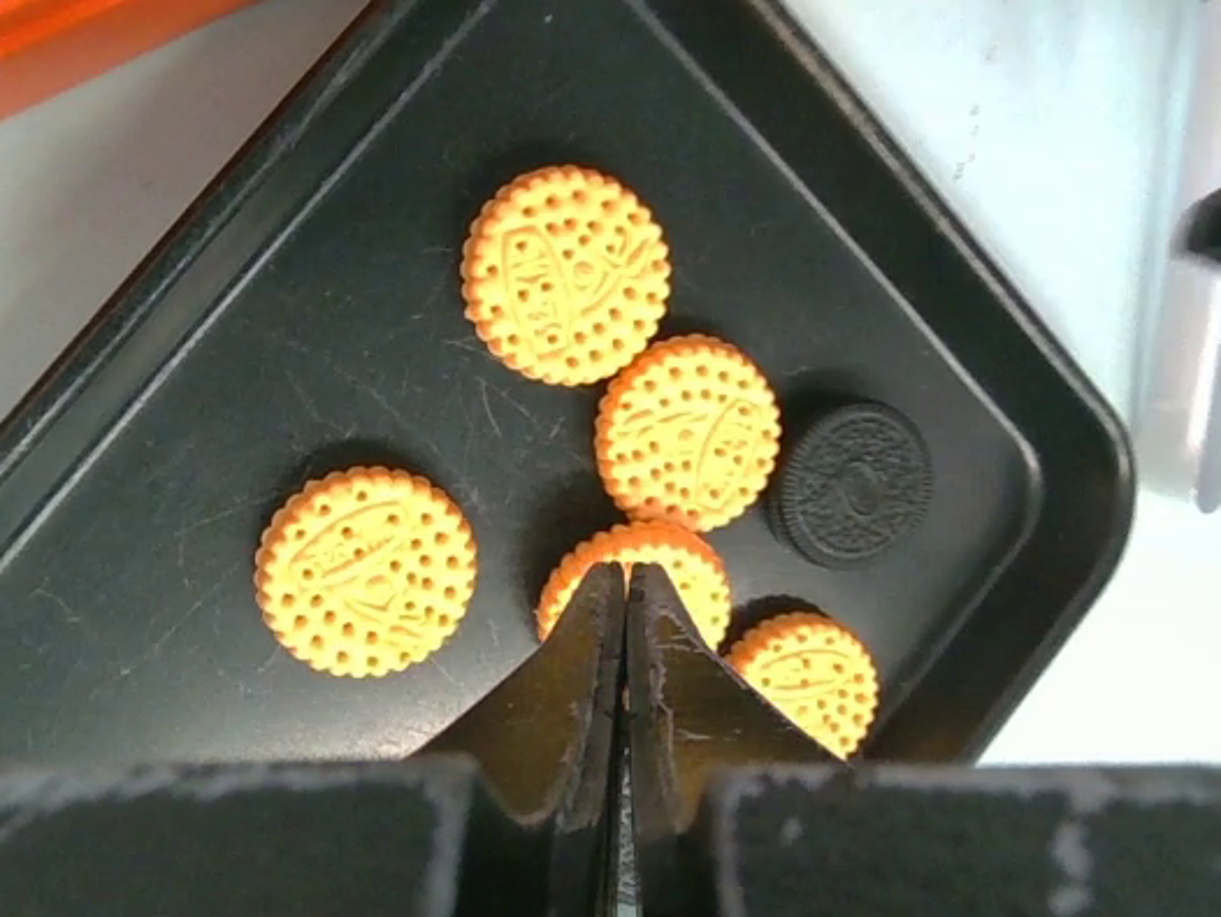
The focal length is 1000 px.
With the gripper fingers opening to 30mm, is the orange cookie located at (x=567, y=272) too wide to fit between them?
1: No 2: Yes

2

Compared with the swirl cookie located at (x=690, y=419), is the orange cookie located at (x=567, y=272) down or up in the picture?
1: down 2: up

2

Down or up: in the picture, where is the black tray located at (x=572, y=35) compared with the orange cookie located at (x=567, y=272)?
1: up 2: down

1

